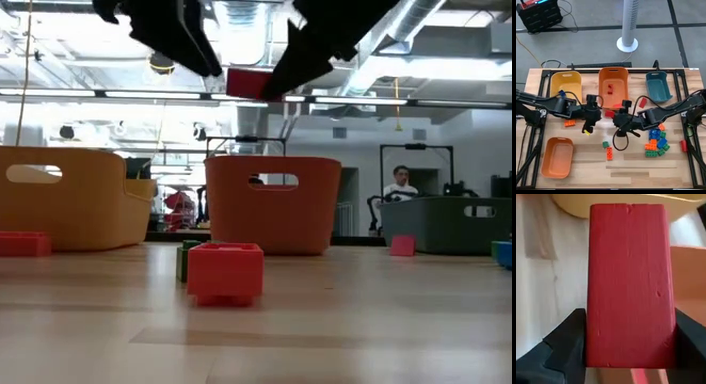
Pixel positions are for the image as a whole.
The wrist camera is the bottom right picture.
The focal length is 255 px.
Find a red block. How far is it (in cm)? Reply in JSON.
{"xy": [625, 283], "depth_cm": 8.9}
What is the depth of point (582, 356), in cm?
8.4
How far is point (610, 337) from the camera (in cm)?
8.4
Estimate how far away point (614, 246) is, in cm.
9.3
